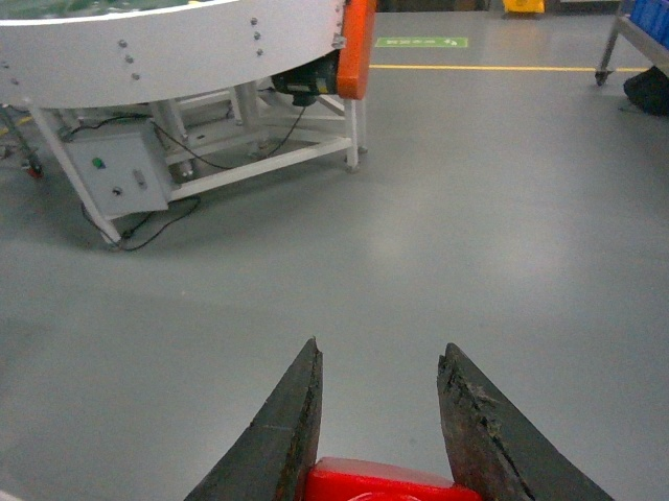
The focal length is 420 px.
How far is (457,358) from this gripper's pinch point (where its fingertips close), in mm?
20

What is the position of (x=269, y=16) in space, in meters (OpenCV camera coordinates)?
(-0.225, -0.763, 1.296)

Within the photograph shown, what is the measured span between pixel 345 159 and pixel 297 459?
7.053ft

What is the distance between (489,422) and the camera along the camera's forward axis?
72 millimetres

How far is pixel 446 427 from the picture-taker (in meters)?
0.09

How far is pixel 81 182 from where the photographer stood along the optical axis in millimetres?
1486

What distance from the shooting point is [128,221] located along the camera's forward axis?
1857 millimetres

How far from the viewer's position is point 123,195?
155.0 centimetres

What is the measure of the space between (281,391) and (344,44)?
1712 mm

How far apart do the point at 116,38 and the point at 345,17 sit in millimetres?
800

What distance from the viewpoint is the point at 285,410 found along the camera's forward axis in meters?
0.07

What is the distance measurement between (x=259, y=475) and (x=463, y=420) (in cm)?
4.0

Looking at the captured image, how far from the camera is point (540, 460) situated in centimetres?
6.5

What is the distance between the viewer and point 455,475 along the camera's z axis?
0.09 metres

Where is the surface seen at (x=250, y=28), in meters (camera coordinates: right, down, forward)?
(-0.280, -0.716, 1.281)

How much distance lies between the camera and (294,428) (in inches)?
2.79

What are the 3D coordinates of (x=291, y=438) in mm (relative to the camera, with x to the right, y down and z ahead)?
(-8, 29, 69)

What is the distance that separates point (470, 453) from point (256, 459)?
0.134 ft
